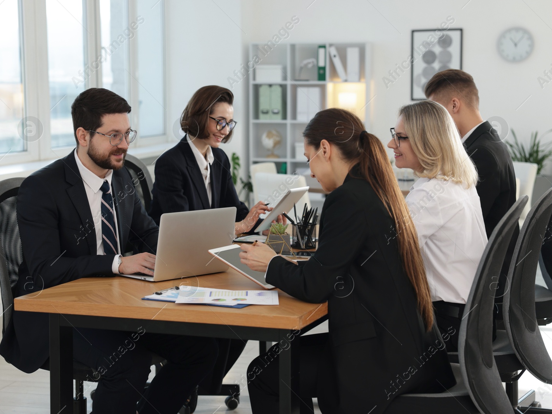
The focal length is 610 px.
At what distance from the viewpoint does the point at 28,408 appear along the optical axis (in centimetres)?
271

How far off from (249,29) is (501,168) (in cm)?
479

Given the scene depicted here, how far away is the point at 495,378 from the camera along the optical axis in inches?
68.4

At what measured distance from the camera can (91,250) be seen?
2143mm

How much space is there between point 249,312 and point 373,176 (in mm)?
523

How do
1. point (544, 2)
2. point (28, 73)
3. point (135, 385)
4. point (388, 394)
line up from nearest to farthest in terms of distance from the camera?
point (388, 394) → point (135, 385) → point (28, 73) → point (544, 2)

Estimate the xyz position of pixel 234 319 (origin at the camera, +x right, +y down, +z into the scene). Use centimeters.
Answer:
(-11, 29, 158)

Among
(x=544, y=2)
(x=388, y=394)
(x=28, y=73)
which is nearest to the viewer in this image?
(x=388, y=394)

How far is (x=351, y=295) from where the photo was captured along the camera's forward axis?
167cm

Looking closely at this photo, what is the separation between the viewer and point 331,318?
5.50 ft

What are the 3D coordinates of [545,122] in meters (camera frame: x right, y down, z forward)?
(2.75, -0.86, 6.31)

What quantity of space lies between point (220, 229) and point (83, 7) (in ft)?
12.6

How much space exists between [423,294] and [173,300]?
69cm

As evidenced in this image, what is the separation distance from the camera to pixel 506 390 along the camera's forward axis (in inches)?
100

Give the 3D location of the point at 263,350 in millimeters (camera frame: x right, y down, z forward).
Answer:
(-62, 686, 2933)

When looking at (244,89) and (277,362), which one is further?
(244,89)

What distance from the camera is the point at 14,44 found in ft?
14.1

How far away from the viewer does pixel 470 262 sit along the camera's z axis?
6.57 ft

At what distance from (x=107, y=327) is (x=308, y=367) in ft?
1.94

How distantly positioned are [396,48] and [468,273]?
501 cm

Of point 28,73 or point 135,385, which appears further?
point 28,73

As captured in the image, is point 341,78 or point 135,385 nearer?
point 135,385

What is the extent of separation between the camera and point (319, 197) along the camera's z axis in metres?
6.89
